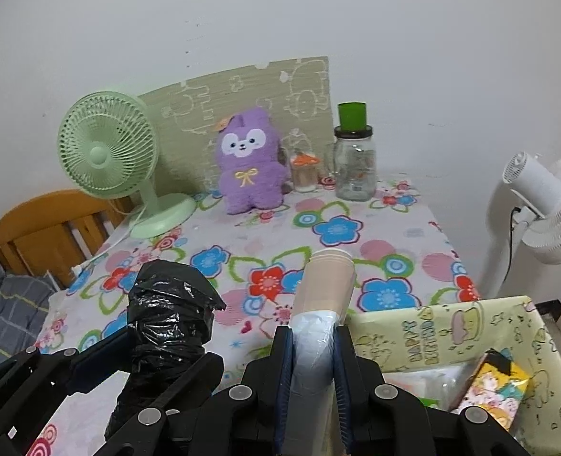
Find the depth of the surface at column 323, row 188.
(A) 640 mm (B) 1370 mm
A
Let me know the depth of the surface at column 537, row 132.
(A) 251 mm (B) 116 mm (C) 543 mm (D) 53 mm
C
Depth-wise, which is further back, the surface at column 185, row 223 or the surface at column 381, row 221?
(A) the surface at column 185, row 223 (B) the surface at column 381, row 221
A
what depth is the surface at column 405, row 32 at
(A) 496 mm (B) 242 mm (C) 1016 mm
A
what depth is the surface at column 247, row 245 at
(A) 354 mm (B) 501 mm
B
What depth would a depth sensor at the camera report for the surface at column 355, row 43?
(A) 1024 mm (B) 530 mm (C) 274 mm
B
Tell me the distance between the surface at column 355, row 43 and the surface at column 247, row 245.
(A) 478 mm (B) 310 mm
A
